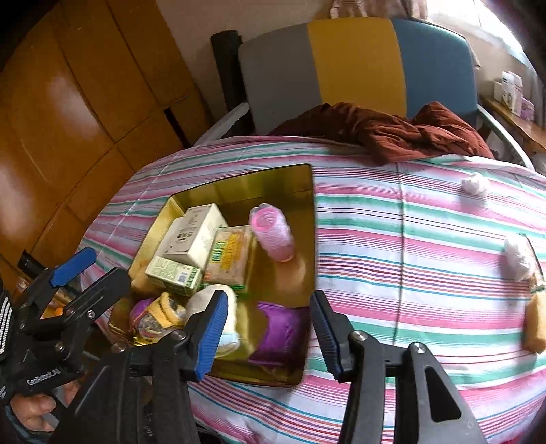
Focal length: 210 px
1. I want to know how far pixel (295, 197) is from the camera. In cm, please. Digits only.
33.1
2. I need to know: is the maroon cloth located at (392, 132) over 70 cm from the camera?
No.
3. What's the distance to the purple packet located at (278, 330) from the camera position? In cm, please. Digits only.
16.9
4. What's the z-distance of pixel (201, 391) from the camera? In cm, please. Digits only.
18.4
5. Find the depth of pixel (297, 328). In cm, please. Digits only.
16.7
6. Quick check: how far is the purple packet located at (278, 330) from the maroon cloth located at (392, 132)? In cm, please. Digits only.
37.9
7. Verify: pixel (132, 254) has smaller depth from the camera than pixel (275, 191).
No.
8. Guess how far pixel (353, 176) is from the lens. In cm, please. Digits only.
32.2
